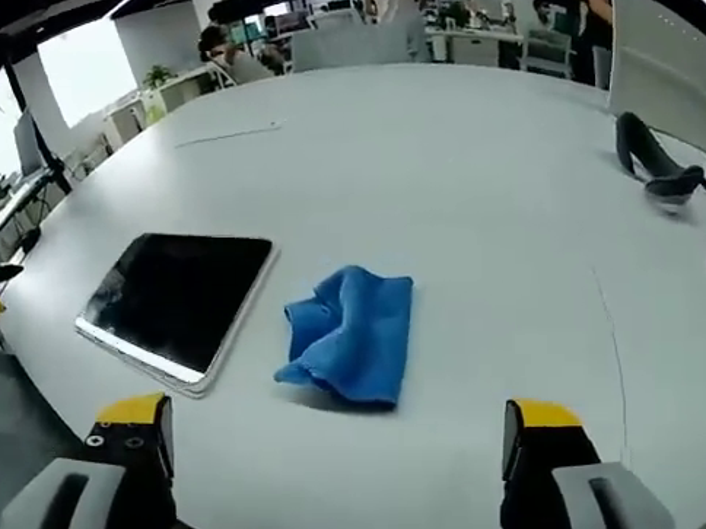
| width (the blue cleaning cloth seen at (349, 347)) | 8.3 cm. |
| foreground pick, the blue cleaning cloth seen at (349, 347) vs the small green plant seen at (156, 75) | The blue cleaning cloth. |
